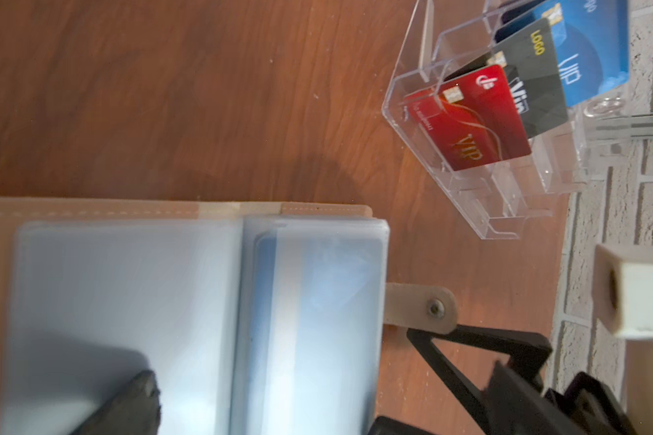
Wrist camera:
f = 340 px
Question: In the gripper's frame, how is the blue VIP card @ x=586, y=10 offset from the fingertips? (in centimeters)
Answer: 13.3 centimeters right / 8.8 centimeters up / 12.8 centimeters forward

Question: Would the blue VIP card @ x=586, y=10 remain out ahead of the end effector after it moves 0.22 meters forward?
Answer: no

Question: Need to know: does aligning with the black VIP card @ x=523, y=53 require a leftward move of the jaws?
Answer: no

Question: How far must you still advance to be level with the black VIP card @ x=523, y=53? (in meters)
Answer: approximately 0.130 meters

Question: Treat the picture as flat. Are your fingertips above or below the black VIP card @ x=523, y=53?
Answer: below

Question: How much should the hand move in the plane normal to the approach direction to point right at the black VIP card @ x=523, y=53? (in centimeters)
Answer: 10.7 centimeters right / 6.8 centimeters up

